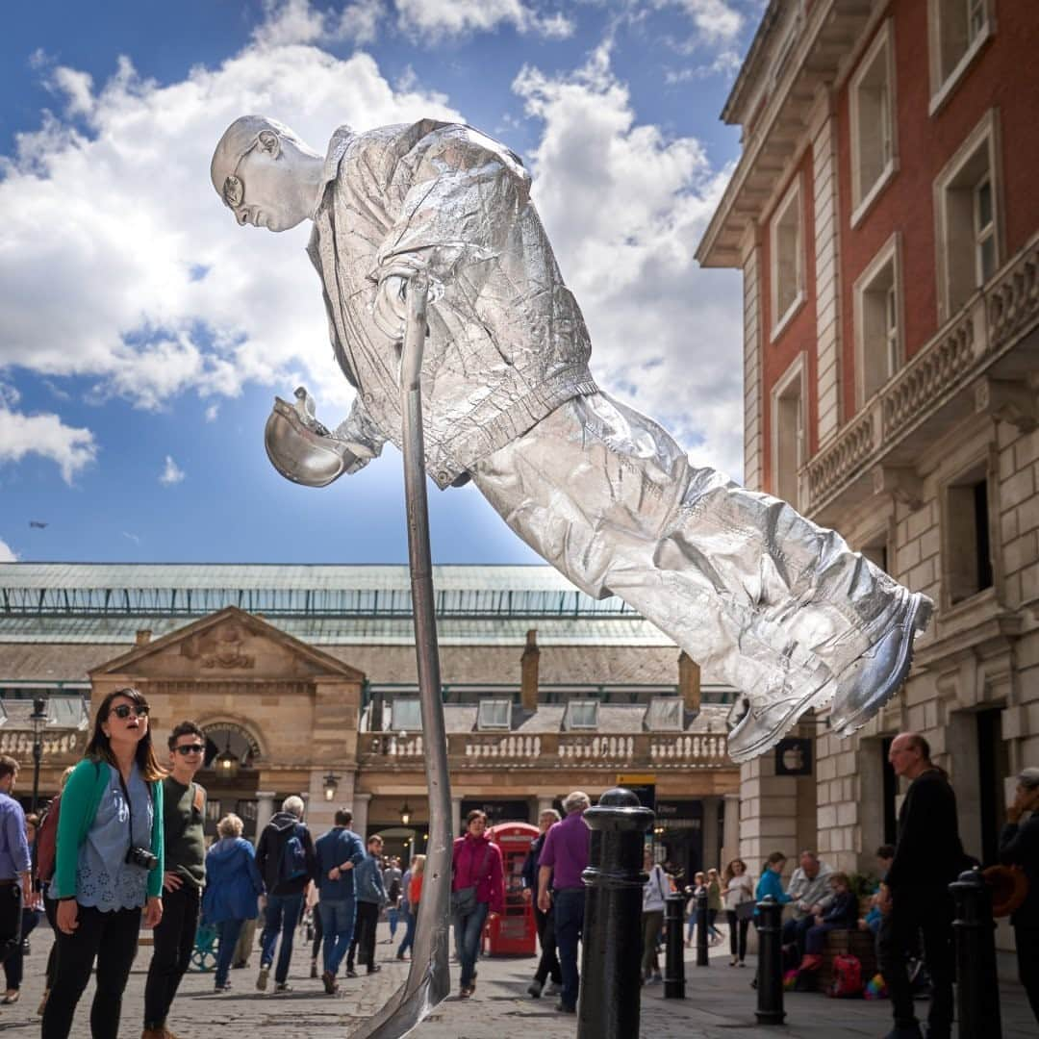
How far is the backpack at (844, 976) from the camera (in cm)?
1165.6
